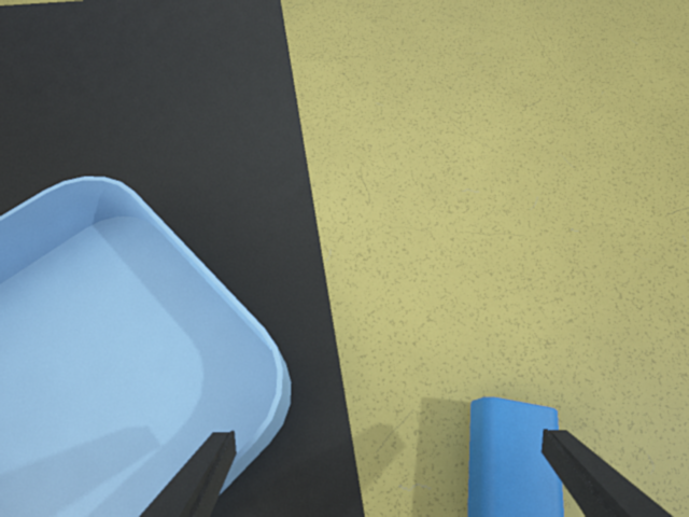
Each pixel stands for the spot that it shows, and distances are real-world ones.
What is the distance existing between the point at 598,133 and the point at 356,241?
183 millimetres

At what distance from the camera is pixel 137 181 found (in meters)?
0.226

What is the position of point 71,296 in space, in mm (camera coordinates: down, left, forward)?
(19, 135, 191)

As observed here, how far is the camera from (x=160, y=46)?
0.913ft

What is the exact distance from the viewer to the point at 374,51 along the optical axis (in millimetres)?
285

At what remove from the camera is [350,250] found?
0.212 m

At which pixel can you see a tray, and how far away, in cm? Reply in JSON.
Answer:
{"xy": [118, 357], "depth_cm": 17.9}

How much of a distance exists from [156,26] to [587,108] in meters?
0.316

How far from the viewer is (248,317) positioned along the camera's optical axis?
15.7 cm

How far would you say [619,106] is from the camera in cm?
26.9

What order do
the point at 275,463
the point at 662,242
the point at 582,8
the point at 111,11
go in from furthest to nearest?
the point at 582,8 > the point at 111,11 > the point at 662,242 > the point at 275,463

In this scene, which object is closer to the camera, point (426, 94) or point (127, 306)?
point (127, 306)

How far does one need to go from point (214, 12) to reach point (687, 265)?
359 millimetres

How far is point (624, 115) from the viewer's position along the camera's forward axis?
10.44 inches

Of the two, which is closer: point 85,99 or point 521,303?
point 521,303

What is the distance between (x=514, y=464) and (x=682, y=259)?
163 millimetres

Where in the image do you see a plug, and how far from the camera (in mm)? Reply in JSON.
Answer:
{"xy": [511, 461], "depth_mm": 147}

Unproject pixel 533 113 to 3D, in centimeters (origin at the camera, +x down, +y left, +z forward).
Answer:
(-9.9, -12.9, 26.3)

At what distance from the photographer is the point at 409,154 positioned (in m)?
0.243
